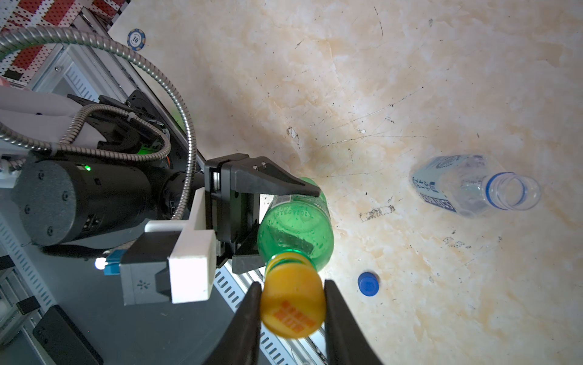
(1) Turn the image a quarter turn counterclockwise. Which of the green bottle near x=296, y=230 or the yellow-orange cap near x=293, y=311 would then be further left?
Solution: the green bottle
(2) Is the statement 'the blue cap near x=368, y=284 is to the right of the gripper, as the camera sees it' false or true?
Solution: true
